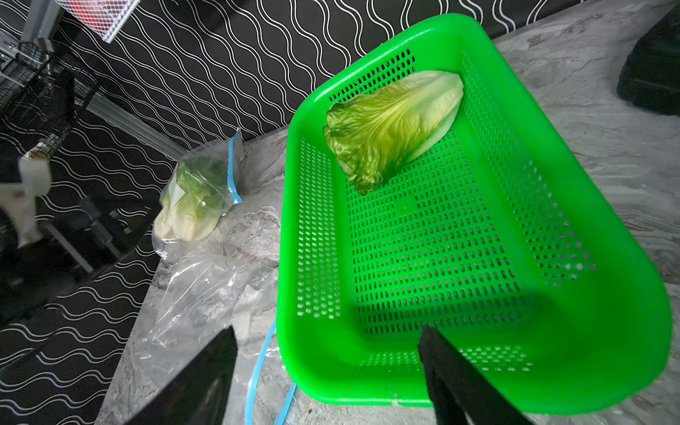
Relative to the hand, does the green basket at <489, 248> fall on the left or right? Reply in plain English.
Answer: To reach the green basket at <489, 248>, the hand has to go right.
Along the approach direction, how far must the gripper still advance to reach the cabbage at <386, 126>? Reply in plain English.
Answer: The forward offset of the cabbage at <386, 126> from the gripper's fingertips along the tool axis is 21.2 centimeters.
How far must the end effector travel sideways and vertically to aim directly at the cabbage at <386, 126>? Reply in plain English.
Answer: The horizontal and vertical correction to target the cabbage at <386, 126> is 6.0 centimeters right and 4.6 centimeters up.
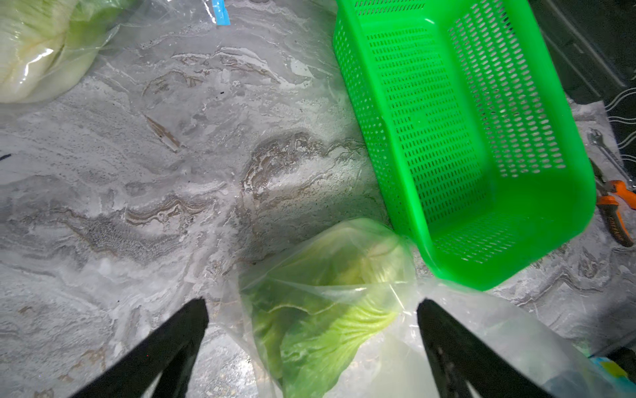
Relative to the hand, does the bagged cabbage at <325, 295> fall on the left or right? Reply in plain English.
Answer: To reach the bagged cabbage at <325, 295>, the hand has to go right.
Along the approach direction, how far must the gripper still advance to reach the bagged cabbage at <325, 295>? Reply in plain English.
Answer: The forward offset of the bagged cabbage at <325, 295> from the gripper's fingertips along the tool axis is 7.2 centimeters.
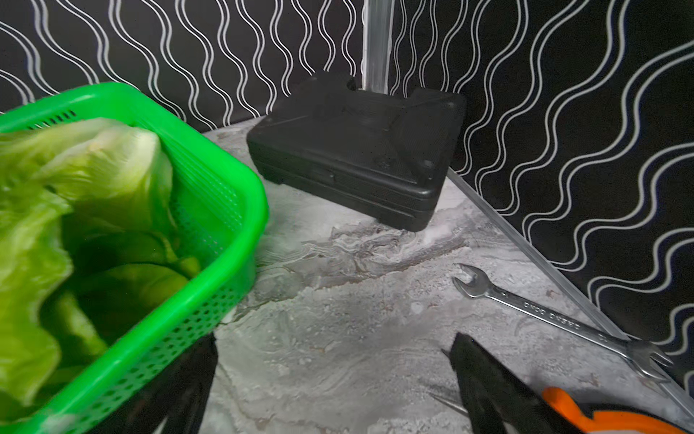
Relative to the hand, does the black case at <362, 148> fall on the left or right? Reply in plain English.
Answer: To reach the black case at <362, 148>, the hand has to go right.
Along the approach direction, how far must the gripper still advance to reach the black case at <362, 148>? Reply in plain English.
Answer: The forward offset of the black case at <362, 148> from the gripper's fingertips along the tool axis is 21.1 centimeters.
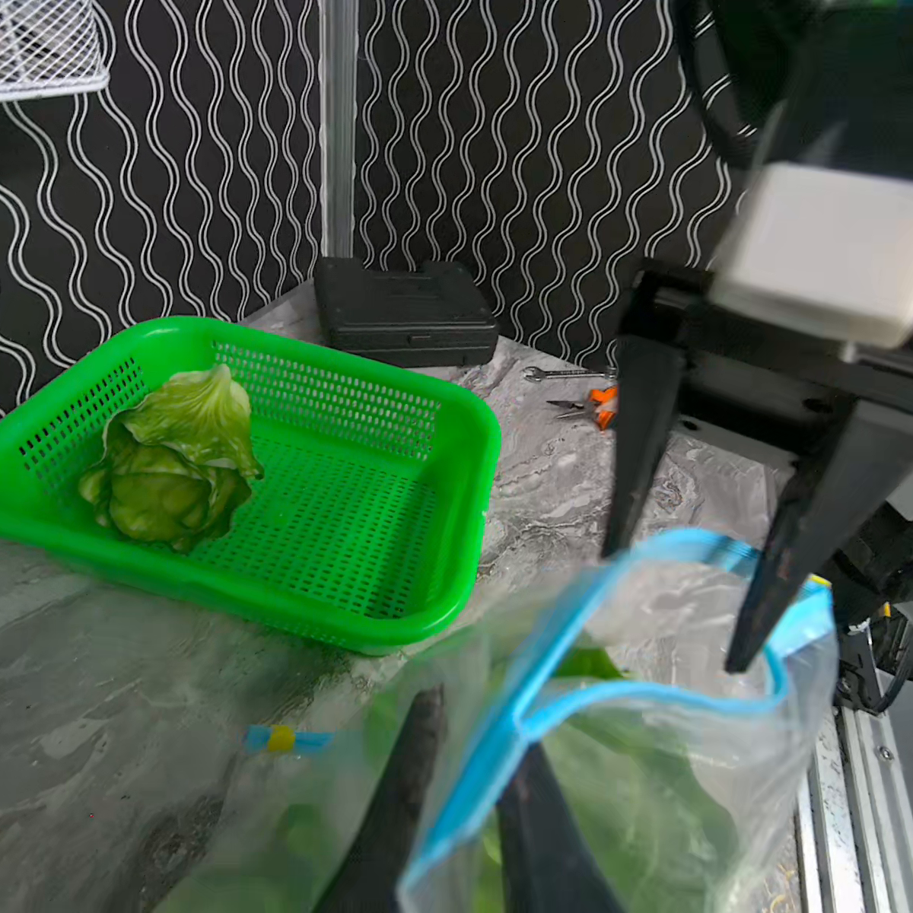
Relative to the hand, does the bagged cabbage at <166, 486> fall on the left or right? Reply in plain English.
Answer: To reach the bagged cabbage at <166, 486>, the hand has to go left.
Along the approach direction, how far must the gripper still advance to reach the bagged cabbage at <166, 486>? Reply in plain English.
Answer: The forward offset of the bagged cabbage at <166, 486> from the gripper's fingertips along the tool axis is 26.7 centimeters.
